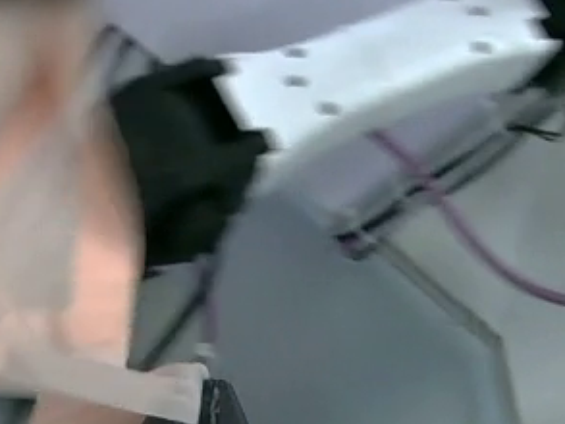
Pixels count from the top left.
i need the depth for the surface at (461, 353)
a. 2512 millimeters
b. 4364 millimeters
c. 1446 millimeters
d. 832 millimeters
d
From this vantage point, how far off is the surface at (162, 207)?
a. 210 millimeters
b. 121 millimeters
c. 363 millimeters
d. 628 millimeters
c
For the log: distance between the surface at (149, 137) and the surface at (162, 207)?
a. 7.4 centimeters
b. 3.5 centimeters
b
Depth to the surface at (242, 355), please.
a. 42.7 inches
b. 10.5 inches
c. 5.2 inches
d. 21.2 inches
d
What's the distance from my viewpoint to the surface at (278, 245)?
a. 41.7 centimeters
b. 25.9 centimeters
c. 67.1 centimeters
c
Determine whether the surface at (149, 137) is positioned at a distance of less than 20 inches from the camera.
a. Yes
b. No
a
